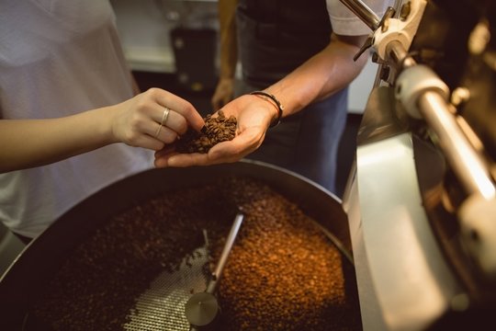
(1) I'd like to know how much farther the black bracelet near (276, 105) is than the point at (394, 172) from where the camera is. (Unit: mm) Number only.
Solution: 274
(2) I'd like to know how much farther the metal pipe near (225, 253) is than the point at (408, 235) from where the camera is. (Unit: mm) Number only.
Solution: 308
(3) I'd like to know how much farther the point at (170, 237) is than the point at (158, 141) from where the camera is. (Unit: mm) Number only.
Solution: 214
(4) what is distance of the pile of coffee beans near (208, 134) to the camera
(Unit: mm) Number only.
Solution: 576
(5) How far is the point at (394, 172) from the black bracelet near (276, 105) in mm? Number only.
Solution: 305
